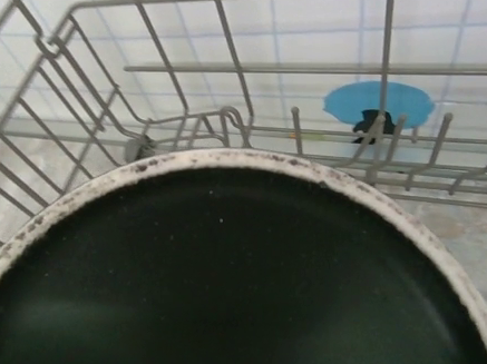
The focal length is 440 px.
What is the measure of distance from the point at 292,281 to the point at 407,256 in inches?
0.68

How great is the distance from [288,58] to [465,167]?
166 millimetres

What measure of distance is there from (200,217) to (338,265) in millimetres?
21

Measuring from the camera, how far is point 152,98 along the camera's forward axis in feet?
1.50

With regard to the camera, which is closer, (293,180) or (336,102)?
(293,180)

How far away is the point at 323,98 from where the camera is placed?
0.39 m

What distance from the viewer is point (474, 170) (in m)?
0.35

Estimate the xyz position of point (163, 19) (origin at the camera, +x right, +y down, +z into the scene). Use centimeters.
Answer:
(-6.7, -13.6, 36.4)

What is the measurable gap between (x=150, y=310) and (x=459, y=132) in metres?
0.38

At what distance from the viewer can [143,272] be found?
0.203ft

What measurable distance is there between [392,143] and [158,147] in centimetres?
21.3

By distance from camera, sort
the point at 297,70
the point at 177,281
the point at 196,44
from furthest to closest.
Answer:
1. the point at 196,44
2. the point at 297,70
3. the point at 177,281

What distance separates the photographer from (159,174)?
0.199ft

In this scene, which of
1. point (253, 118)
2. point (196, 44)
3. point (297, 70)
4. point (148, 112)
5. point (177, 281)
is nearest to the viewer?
point (177, 281)

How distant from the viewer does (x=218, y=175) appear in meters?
0.06

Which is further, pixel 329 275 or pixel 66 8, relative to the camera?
pixel 66 8

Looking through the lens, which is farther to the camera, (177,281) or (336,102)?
(336,102)

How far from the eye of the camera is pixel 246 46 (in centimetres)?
36.6

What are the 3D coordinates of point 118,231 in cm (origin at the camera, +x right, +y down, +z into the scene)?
(-1.8, 0.7, 6.2)

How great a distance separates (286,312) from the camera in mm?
61

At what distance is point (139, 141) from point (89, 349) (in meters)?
0.37

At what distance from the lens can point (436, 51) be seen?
326mm

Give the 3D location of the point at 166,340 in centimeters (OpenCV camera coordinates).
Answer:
(-1.1, 2.2, 5.8)
